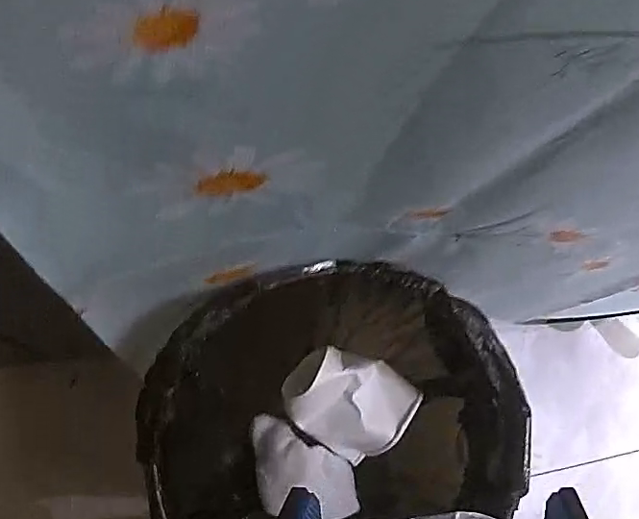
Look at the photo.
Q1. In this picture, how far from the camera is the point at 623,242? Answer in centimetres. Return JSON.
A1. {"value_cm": 28.8}

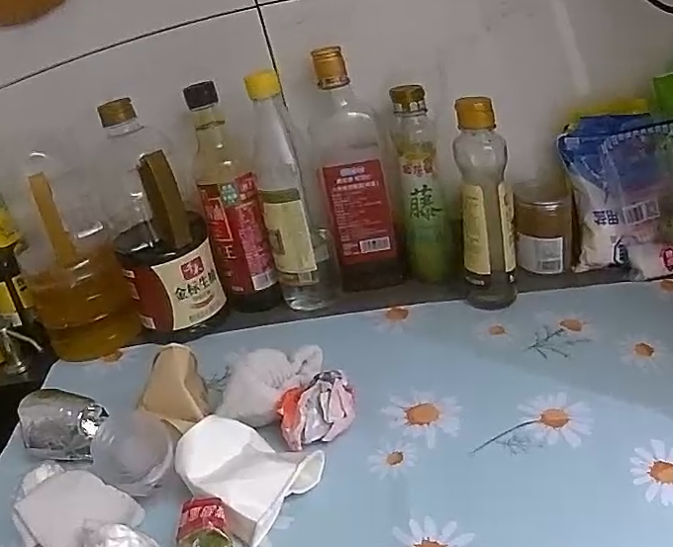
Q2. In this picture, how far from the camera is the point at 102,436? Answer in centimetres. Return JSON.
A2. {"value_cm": 38.6}

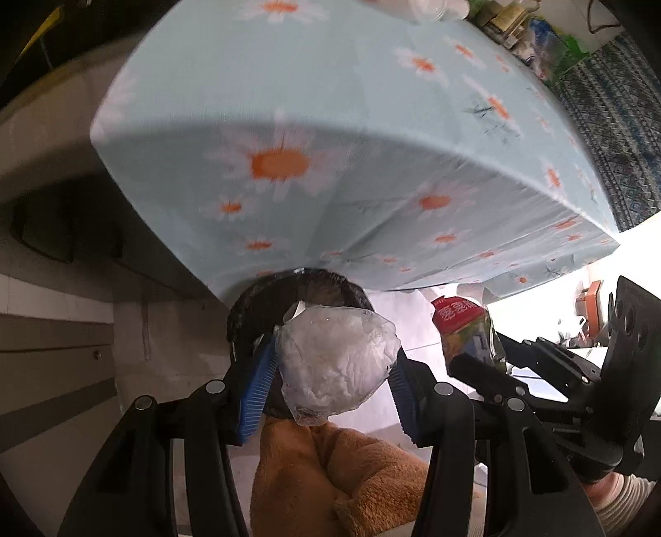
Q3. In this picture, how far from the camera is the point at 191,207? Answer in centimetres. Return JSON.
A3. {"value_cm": 12.6}

